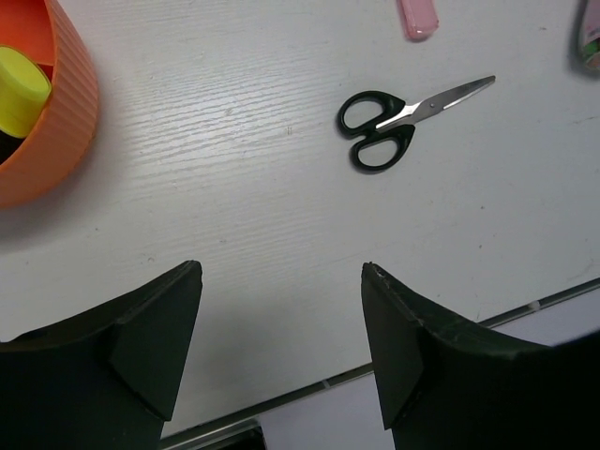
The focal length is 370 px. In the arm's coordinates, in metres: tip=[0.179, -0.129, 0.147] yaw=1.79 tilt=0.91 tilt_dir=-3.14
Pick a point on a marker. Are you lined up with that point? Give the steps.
Marker: at (25, 88)
Where the gripper would land, going straight down: (240, 249)
Offset right in the image ≈ -0.105 m
Offset up in the image ≈ 0.078 m
Image right, in the arm's axes = (cos(yaw), sin(yaw)) = (cos(1.79), sin(1.79)) = (-0.217, 0.976)
Image up, in the arm's axes = (-sin(yaw), cos(yaw)) = (-0.976, -0.217)
Move = offset right × image right + offset up × image up = -0.105 × (-0.217, 0.976) + 0.078 × (-0.976, -0.217) = (-0.053, -0.119) m
New position = tip + move = (0.179, -0.129) + (-0.053, -0.119) = (0.126, -0.248) m
Length of the move = √((-0.053)² + (-0.119)²) = 0.130 m
Lined up (within 0.02 m)? 0.130 ≥ 0.02, so no
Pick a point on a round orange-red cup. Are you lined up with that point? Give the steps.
Round orange-red cup: at (36, 27)
Where the gripper would land, going straight down: (240, 249)
Offset right in the image ≈ -0.131 m
Offset up in the image ≈ 0.144 m
Image right, in the arm's axes = (cos(yaw), sin(yaw)) = (cos(1.79), sin(1.79)) = (-0.217, 0.976)
Image up, in the arm's axes = (-sin(yaw), cos(yaw)) = (-0.976, -0.217)
Move = offset right × image right + offset up × image up = -0.131 × (-0.217, 0.976) + 0.144 × (-0.976, -0.217) = (-0.112, -0.159) m
New position = tip + move = (0.179, -0.129) + (-0.112, -0.159) = (0.067, -0.288) m
Length of the move = √((-0.112)² + (-0.159)²) = 0.194 m
Lined up (within 0.02 m)? 0.194 ≥ 0.02, so no
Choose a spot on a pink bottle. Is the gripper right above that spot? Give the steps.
Pink bottle: at (422, 22)
Where the gripper would land, going straight down: (240, 249)
Offset right in the image ≈ 0.145 m
Offset up in the image ≈ 0.184 m
Image right, in the arm's axes = (cos(yaw), sin(yaw)) = (cos(1.79), sin(1.79)) = (-0.217, 0.976)
Image up, in the arm's axes = (-sin(yaw), cos(yaw)) = (-0.976, -0.217)
Move = offset right × image right + offset up × image up = 0.145 × (-0.217, 0.976) + 0.184 × (-0.976, -0.217) = (-0.211, 0.102) m
New position = tip + move = (0.179, -0.129) + (-0.211, 0.102) = (-0.032, -0.027) m
Length of the move = √((-0.211)² + 0.102²) = 0.234 m
Lined up (within 0.02 m)? 0.234 ≥ 0.02, so no
